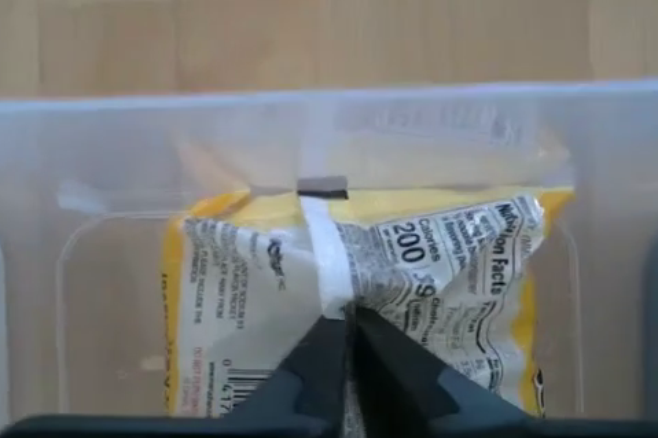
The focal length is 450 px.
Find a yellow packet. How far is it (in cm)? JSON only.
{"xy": [415, 251], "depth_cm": 11.9}
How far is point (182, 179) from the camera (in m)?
0.15
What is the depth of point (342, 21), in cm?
15.6
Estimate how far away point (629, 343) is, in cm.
16.3
